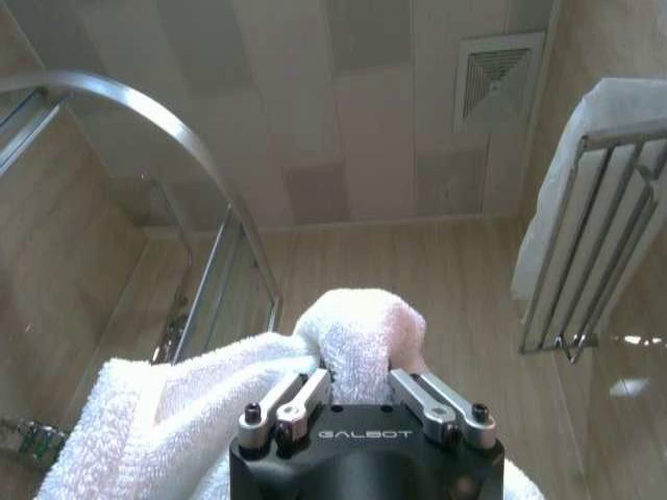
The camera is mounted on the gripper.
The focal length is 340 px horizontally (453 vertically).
- Checking: how far is the point at 316,116 from my camera right now?
- Depth: 141 cm.
- How far is the point at 167,299 from me, looking through this camera?
- Its depth is about 168 cm.
- what's the real distance the point at 252,266 to the point at 97,152
- It comes to 92 cm.
- Please estimate how far the point at 316,116 lies from the point at 130,45.
- About 76 cm apart.
- Roughly how far is the point at 167,299 from the point at 301,236 in the actual scene?
- roughly 71 cm
- How far away does the point at 252,266 sit from the point where this was shot?
- Maybe 140 cm.
- Give the depth of the point at 130,45 relative to the camera.
- Looks like 133 cm.
- Checking: how far is the point at 301,236 from my camera right now?
- The depth is 176 cm.
